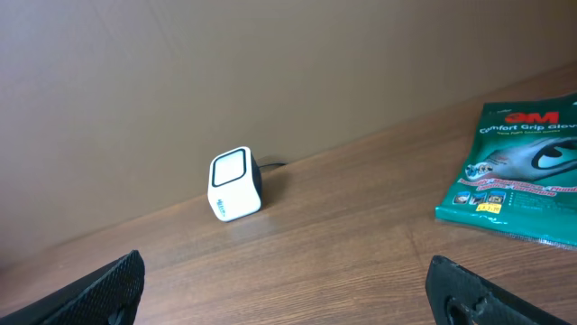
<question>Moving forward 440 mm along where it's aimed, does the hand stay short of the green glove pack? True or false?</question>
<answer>false</answer>
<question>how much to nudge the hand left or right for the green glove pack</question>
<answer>right: 240 mm</answer>
